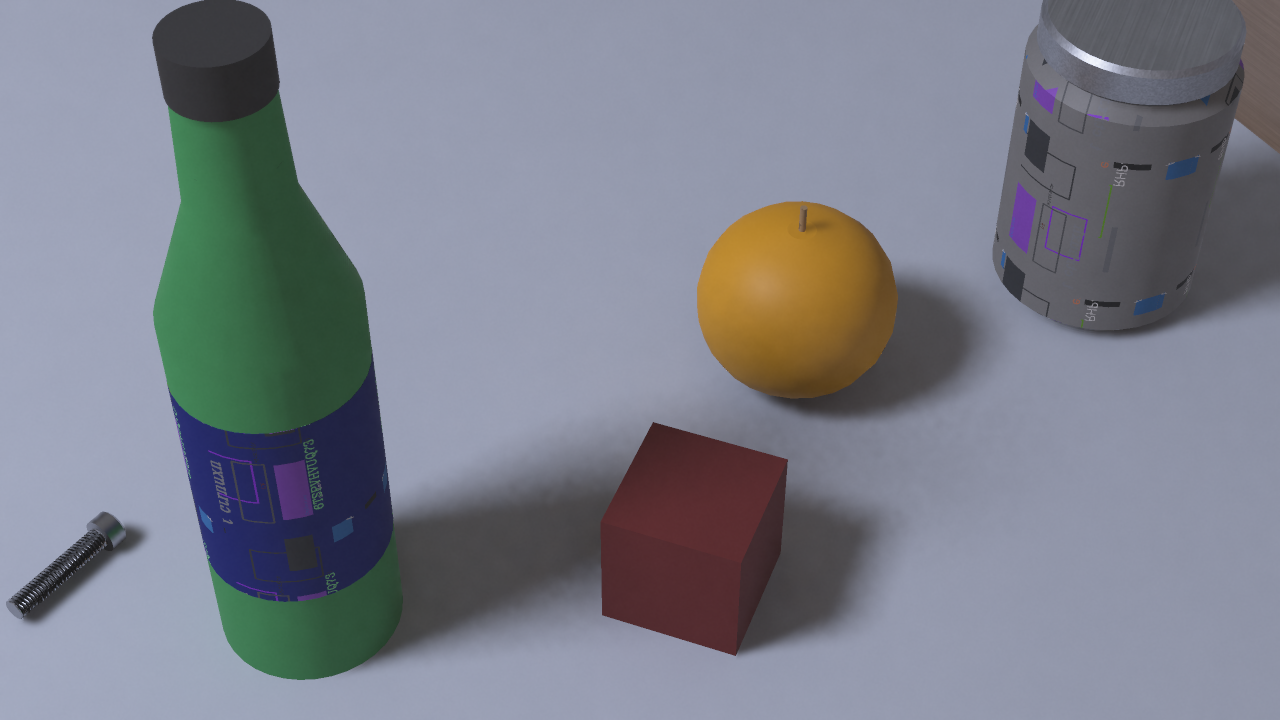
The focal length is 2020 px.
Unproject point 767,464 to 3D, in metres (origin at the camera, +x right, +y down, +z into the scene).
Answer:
(0.041, 0.034, 0.656)

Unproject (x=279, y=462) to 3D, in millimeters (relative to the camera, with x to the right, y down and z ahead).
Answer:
(-104, 29, 581)

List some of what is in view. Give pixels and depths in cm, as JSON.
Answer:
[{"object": "cube", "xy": [692, 537], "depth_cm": 63.4}, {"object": "bottle", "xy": [269, 366], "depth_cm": 55.5}]

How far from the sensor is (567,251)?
803mm

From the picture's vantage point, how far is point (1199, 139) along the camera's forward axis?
0.705m

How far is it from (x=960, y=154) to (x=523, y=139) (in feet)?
0.604

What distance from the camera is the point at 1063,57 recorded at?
2.294 feet

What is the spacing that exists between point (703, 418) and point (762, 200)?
0.417 ft

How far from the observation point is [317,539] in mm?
607

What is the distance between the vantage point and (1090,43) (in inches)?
27.40

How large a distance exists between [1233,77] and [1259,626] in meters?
0.192

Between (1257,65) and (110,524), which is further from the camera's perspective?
(1257,65)

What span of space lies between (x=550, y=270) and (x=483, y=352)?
0.052m

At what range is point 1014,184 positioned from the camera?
0.751 m

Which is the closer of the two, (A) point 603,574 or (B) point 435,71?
(A) point 603,574

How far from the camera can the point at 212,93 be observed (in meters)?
0.507

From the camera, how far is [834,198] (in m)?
0.827

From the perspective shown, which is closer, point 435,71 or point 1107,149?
point 1107,149
